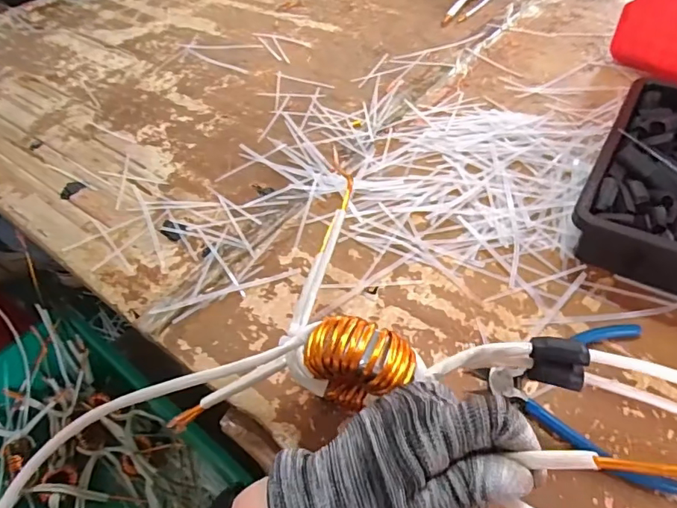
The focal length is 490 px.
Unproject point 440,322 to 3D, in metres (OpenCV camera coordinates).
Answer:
(0.089, 0.059, 0.423)

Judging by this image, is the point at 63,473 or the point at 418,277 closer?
the point at 418,277

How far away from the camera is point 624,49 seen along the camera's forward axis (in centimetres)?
63.1

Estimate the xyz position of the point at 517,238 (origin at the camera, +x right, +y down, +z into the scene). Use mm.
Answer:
(171, -15, 461)

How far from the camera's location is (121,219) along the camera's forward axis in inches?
20.89

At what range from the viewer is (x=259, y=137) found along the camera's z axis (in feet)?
1.98

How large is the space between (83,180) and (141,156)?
72 mm

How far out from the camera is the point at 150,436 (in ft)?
3.00

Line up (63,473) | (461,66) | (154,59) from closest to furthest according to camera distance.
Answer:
(461,66) < (154,59) < (63,473)

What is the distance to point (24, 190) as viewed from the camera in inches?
22.92

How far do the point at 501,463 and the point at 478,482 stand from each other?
0.01 metres

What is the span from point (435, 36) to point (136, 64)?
0.47 meters

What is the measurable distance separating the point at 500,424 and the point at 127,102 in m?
0.66

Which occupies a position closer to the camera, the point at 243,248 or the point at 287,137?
the point at 243,248

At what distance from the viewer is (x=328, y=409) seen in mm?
386

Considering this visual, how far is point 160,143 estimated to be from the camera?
615mm

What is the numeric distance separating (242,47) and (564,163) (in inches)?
20.45

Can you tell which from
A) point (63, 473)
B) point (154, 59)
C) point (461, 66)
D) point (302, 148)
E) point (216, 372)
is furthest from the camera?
point (63, 473)

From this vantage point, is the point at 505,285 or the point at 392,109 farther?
the point at 392,109

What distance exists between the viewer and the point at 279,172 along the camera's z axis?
0.56 metres

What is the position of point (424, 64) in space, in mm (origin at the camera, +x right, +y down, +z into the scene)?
(122, -268, 684)

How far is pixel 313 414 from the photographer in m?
0.38

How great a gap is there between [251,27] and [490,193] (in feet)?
1.78
